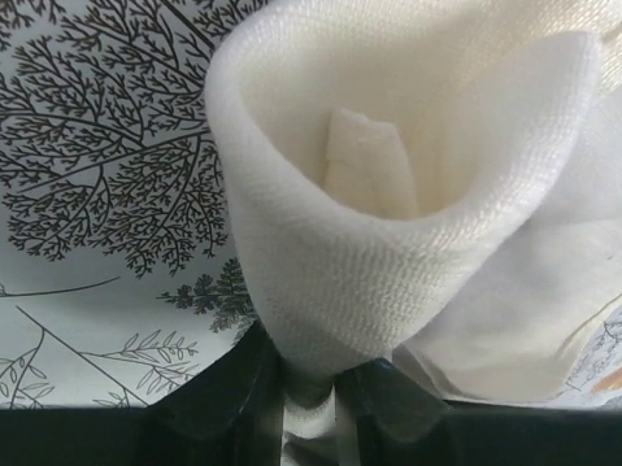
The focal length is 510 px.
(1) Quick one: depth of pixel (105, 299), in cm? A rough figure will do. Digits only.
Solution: 12
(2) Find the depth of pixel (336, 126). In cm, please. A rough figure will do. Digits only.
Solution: 11
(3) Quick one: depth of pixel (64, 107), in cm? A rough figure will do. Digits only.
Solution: 9
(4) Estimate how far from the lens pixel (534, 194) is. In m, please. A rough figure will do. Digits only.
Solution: 0.09
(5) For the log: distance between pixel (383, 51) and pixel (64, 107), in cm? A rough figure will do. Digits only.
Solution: 6
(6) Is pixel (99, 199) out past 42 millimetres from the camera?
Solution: Yes
